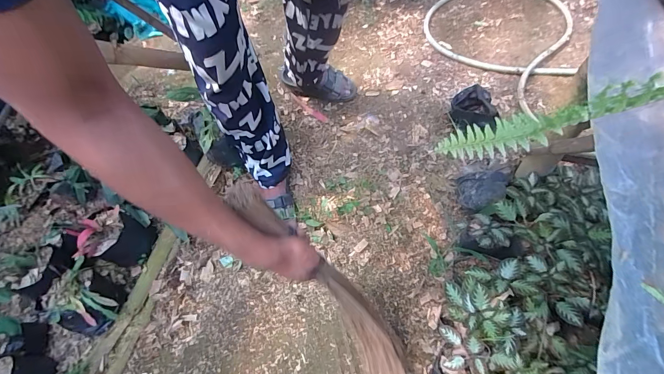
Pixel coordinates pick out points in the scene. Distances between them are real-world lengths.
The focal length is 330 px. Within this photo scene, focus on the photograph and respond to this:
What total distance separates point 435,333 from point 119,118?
0.76 meters

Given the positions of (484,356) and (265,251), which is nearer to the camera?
(265,251)

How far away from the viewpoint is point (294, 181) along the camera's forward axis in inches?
40.62

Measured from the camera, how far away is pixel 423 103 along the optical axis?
3.739ft

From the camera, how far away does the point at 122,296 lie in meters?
0.82

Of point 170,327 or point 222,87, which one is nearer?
point 222,87

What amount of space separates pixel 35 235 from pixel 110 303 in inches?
19.54

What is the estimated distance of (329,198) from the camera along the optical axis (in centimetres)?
96.7

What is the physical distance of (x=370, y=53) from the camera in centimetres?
130.0

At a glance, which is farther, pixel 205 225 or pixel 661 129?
pixel 205 225

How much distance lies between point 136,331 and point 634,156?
968mm

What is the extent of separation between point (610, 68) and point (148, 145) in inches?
15.10

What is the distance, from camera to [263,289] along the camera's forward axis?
849 millimetres

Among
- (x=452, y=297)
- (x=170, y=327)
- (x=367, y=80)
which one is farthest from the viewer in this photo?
(x=367, y=80)

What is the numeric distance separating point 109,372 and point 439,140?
1086mm

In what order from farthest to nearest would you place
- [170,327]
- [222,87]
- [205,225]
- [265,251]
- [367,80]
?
[367,80] > [170,327] > [222,87] > [265,251] > [205,225]

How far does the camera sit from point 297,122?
1161 millimetres

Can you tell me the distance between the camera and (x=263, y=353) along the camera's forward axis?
77.4 centimetres

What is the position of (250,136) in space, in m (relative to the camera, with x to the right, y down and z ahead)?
(-0.200, -0.123, 0.793)

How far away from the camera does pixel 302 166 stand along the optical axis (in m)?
1.07

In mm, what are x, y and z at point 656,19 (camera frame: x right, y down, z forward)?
(257, -133, 268)

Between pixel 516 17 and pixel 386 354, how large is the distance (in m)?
1.40

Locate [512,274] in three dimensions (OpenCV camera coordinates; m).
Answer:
(0.390, 0.188, 0.713)
